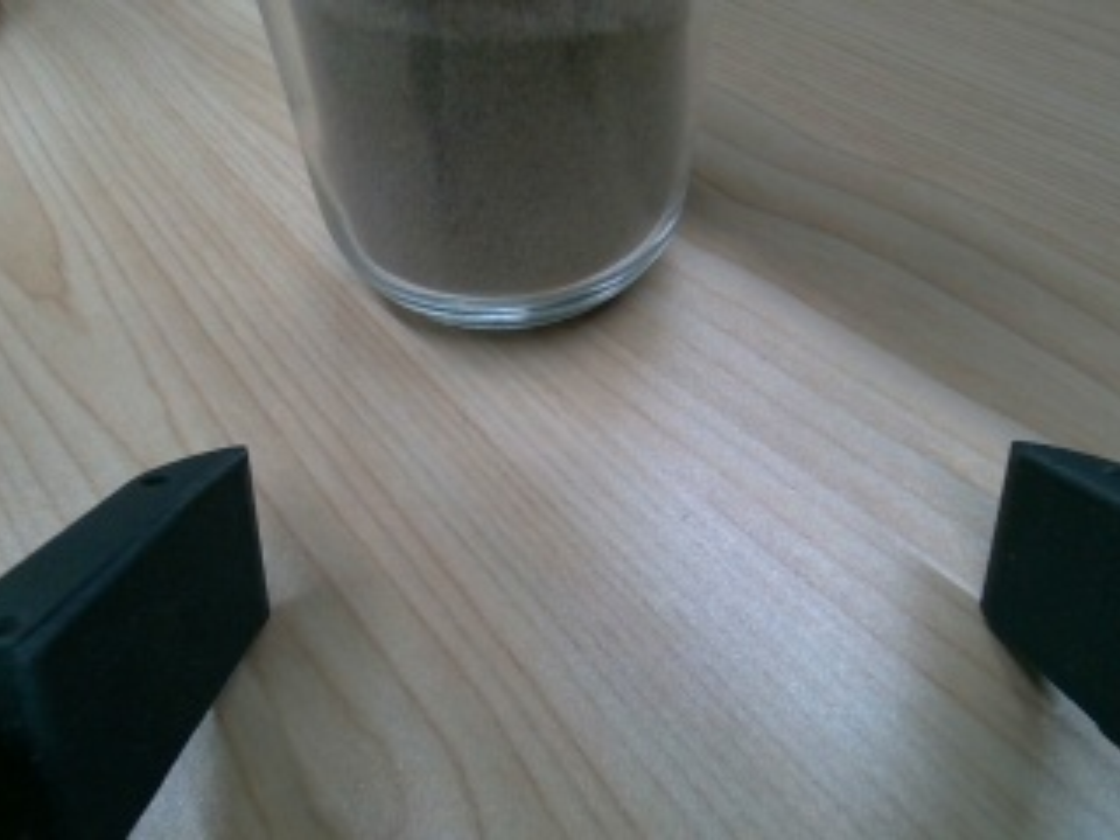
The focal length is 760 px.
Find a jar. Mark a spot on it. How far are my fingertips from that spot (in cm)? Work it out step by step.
Where the fingertips would meet: pixel (612, 464), depth: about 11.2 cm
Jar: pixel (495, 113), depth: about 11.3 cm
Forward = object depth - fingertip depth = 11.3 - 11.2 = 0.1 cm
Right of the fingertips: about -1.7 cm
Down from the fingertips: about -5.2 cm
Distance = sqrt(forward^2 + right^2 + down^2) = sqrt(0.1^2 + (-1.7)^2 + (-5.2)^2) = 5.5 cm
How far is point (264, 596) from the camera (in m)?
0.110
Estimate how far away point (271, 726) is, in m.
0.104
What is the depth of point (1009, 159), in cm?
18.8
